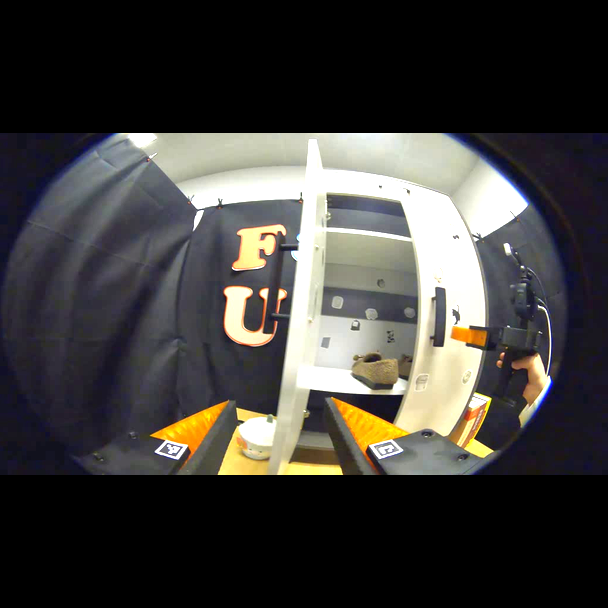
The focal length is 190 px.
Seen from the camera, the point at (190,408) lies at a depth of 0.832m.
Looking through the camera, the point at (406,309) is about 0.712m away.
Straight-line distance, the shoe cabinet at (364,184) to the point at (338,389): 0.732m.
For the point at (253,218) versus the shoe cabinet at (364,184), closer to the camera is the shoe cabinet at (364,184).
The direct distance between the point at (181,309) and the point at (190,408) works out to 0.707m.
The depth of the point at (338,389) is 0.432m.
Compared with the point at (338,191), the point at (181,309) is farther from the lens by 0.368m.
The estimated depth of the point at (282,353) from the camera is 0.959m.
